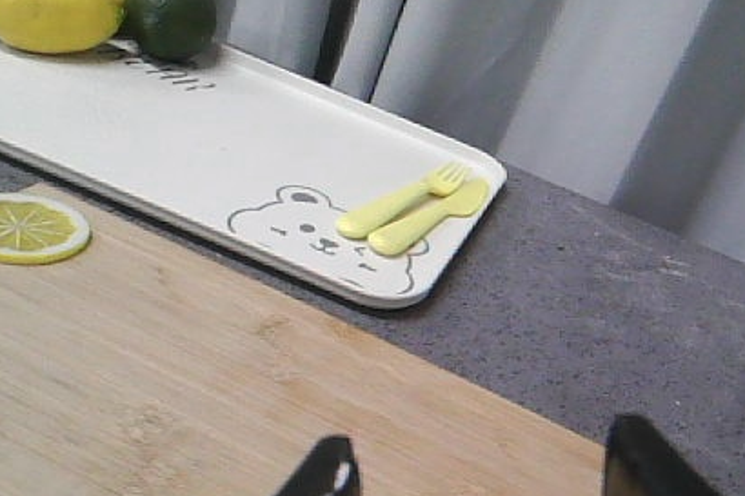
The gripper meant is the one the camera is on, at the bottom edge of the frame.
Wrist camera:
What's the spacing between the jaw tips and the wooden board at (117, 380)? A rough figure will do.
28 cm
